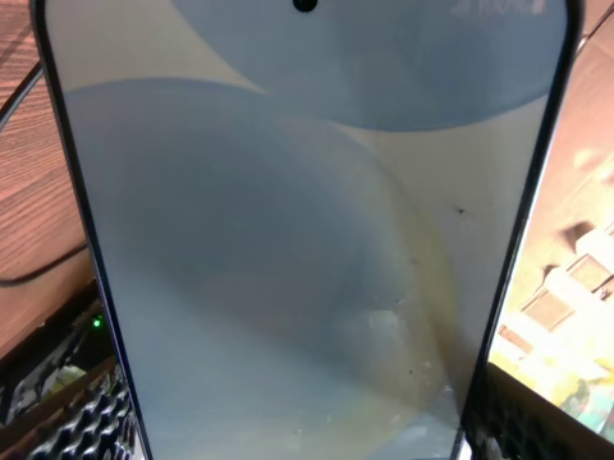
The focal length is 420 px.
**Question:** camera to point column 402, row 317 distance pls
Tell me briefly.
**Answer:** Around 7.9cm.

**Question:** From where this photo was taken, how far away is point column 444, row 122? Tell me briefly.
**Answer:** The camera is 6.3cm from point column 444, row 122.

**Question:** does point column 155, row 304 sit further than 5cm away from the lens
**Answer:** Yes.

**Question:** Distance from camera: which is greater, point column 479, row 205 or point column 40, row 70? Tell me briefly.
**Answer:** Point column 40, row 70, it's more distant.

